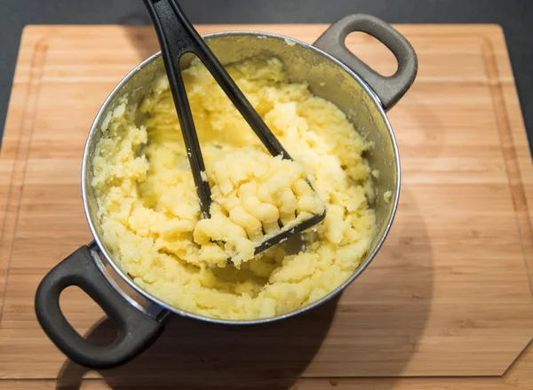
Q: Which object lies further away from the lens, the metal pot at (230, 46) or the black pot handle at (107, 301)?
A: metal pot
Q: Let me know the length of the metal pot at (230, 46). Answer in centimeters. No need to be exact.
A: 31
Q: Hey, how wide's the pot rim in centimeters? No need to be exact.
A: 20
Q: Quick check: width of the metal pot at (230, 46) in centimeters? No need to be exact.
A: 20
